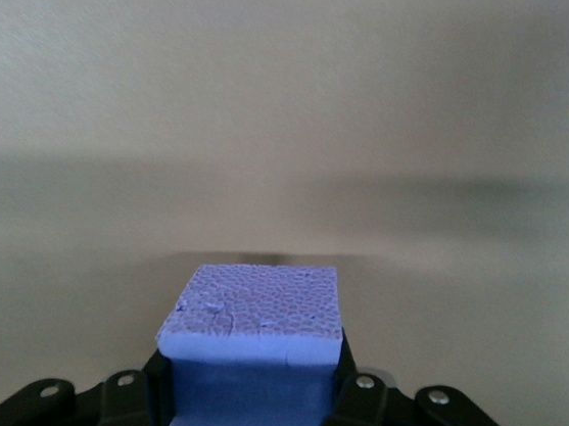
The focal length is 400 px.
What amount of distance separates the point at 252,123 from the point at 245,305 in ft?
0.32

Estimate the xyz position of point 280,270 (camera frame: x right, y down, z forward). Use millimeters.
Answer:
(-2, 25, 174)

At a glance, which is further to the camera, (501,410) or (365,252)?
(501,410)

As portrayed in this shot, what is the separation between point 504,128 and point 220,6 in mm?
162

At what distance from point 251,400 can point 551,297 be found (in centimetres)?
20.3

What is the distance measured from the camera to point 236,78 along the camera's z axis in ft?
0.65

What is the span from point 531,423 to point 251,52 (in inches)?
11.29

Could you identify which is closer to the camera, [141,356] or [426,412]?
[426,412]

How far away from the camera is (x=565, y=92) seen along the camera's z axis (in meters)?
0.21

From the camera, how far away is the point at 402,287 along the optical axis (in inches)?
9.01

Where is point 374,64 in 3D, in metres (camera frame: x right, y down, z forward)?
(0.046, -0.076, 0.201)

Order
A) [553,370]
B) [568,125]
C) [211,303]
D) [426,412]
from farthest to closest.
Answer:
[553,370] > [568,125] > [211,303] > [426,412]

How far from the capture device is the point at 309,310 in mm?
141

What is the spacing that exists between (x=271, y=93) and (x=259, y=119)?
0.046 ft

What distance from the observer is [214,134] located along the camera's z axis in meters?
0.20

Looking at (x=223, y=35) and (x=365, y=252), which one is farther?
(x=365, y=252)

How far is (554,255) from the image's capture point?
0.764 feet

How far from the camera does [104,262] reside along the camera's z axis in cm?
21.1

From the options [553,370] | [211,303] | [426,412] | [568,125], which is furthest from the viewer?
[553,370]

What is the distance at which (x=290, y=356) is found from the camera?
12.7cm

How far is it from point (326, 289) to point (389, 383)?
0.12 metres

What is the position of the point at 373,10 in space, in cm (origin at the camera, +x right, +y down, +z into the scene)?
(4.4, -10.1, 19.5)

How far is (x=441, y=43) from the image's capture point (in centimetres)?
20.1
